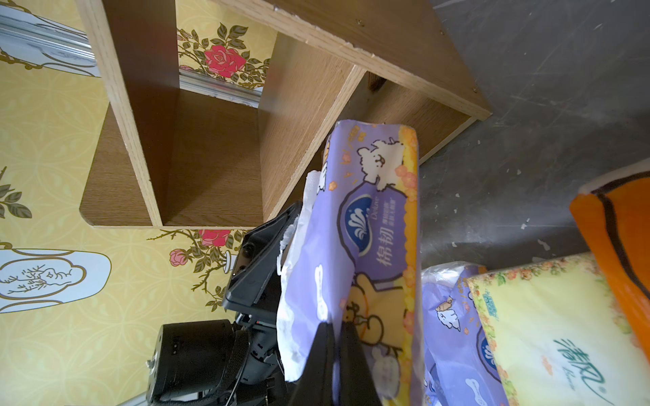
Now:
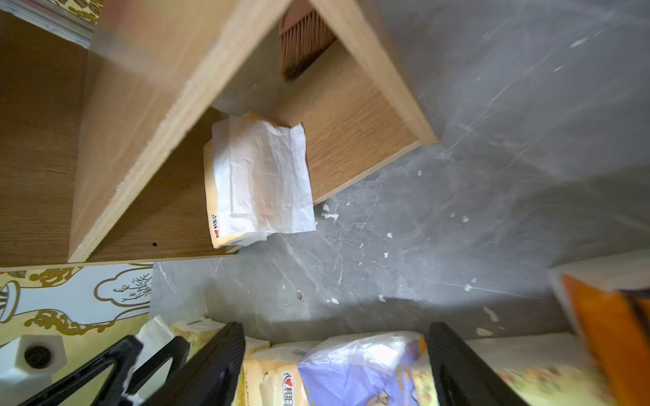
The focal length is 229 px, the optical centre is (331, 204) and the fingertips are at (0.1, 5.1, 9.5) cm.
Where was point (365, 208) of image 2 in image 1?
[437, 178]
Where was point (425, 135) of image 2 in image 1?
[476, 112]
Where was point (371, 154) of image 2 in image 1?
[436, 134]
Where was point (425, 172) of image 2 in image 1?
[483, 140]
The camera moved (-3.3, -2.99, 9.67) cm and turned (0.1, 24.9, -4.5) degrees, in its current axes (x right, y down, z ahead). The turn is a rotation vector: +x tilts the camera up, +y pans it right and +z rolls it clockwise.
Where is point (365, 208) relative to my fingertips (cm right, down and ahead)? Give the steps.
In image 1: (437, 178)
Lens distortion: small
Without the rotation = (437, 178) rotated by (-0.1, -24.9, 4.5) degrees = (332, 185)
Disparity in x = 332 − 365 = -33 px
Pixels from centre = 332 − 331 = 1 px
Depth = (focal length × move right − pixels from centre × move ahead) / disparity = (229 × (-3.3) − 1 × 9.67) / (-33) = (-755.7 − 9.67) / (-33) = -765.37 / (-33) = 23.2 cm
Right of the camera = (x − centre x) × depth / focal length = (365 − 331) × 23.2 / 229 = 3.4 cm
Down from the camera = (y − centre y) × depth / focal length = (208 − 204) × 23.2 / 229 = 0.4 cm
Offset = (right, down, depth) − fingertips = (3.4, 0.4, 23.2) − (0.1, 5.1, 9.5) = (3.3, -4.7, 13.7) cm
Between the fingers? no
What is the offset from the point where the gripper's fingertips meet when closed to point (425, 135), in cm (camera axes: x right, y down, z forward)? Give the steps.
In image 1: (476, 112)
Lens distortion: small
Without the rotation = (476, 112) rotated by (-0.1, -24.9, 4.5) degrees = (366, 133)
Disparity in x = 366 − 425 = -59 px
Pixels from centre = 366 − 331 = 35 px
Depth = (focal length × move right − pixels from centre × move ahead) / disparity = (229 × (-3.3) − 35 × 9.67) / (-59) = (-755.7 − 338.45) / (-59) = -1094.15 / (-59) = 18.5 cm
Right of the camera ≈ 7.6 cm
Down from the camera ≈ -5.2 cm
Offset = (right, down, depth) − fingertips = (7.6, -5.2, 18.5) − (0.1, 5.1, 9.5) = (7.5, -10.3, 9.0) cm
Between the fingers? no
